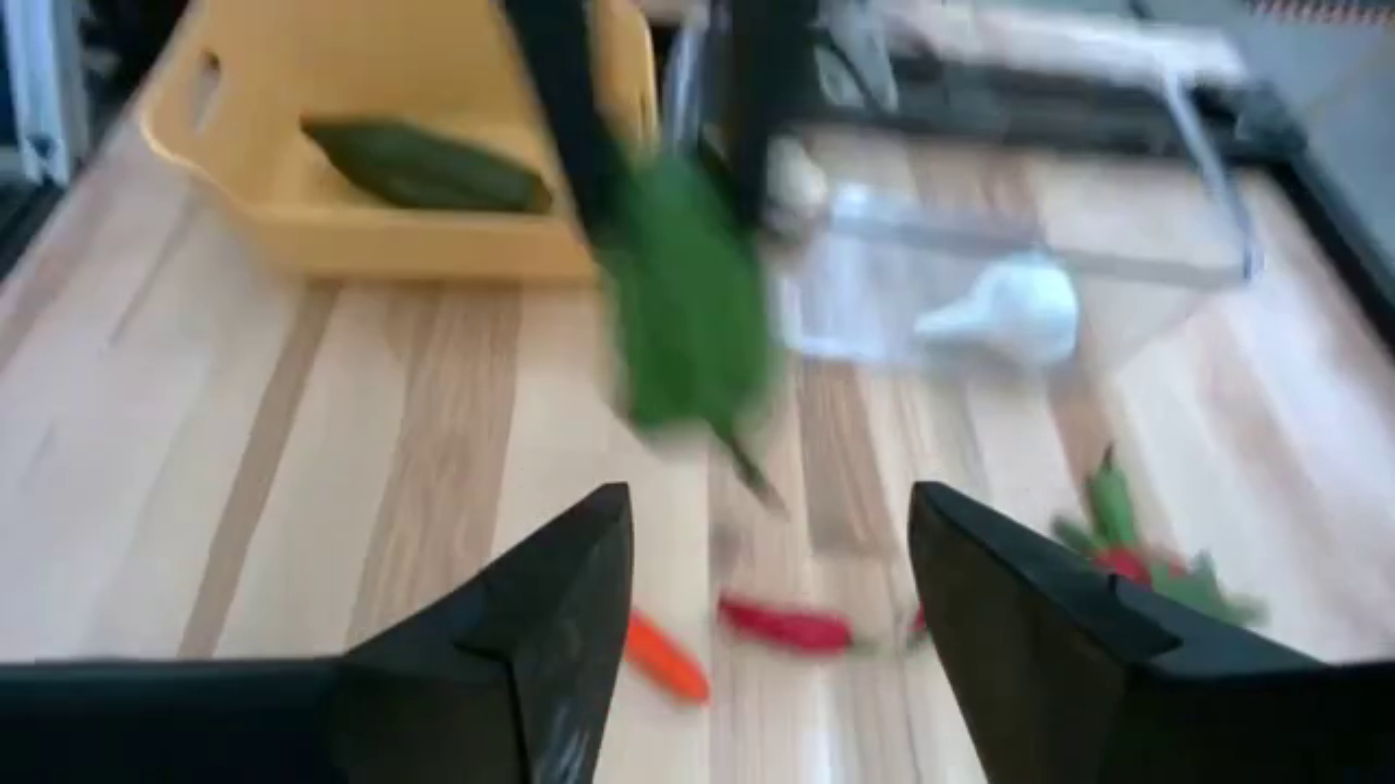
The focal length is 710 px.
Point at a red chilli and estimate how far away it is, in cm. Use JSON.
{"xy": [801, 630], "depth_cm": 26.9}
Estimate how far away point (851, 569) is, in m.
0.296
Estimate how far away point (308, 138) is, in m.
0.347
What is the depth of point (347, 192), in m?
0.368
